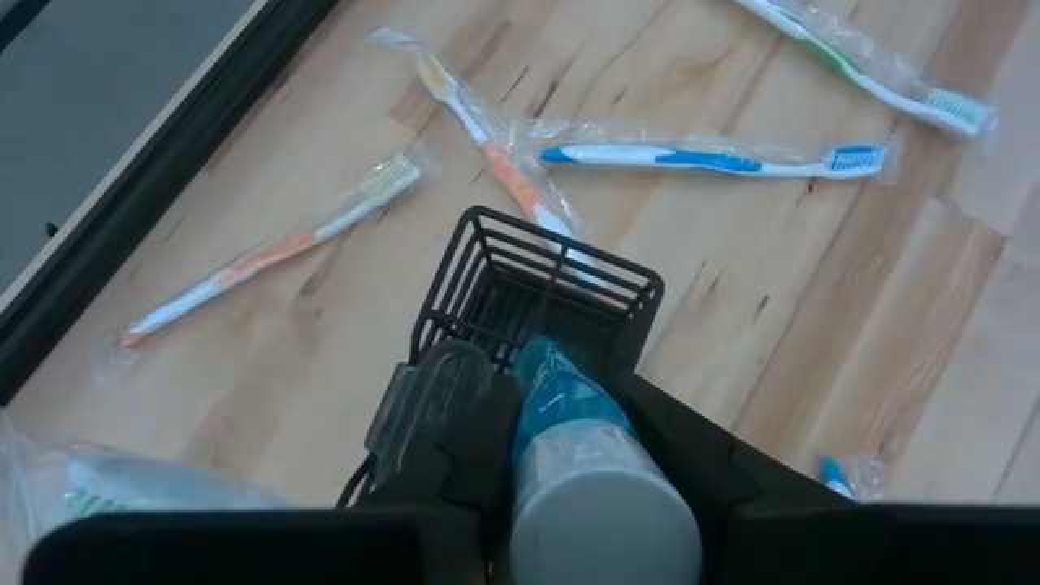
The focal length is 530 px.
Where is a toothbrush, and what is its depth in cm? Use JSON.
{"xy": [853, 161], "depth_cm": 27.8}
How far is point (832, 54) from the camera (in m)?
0.297
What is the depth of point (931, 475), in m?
0.254
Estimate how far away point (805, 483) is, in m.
0.063
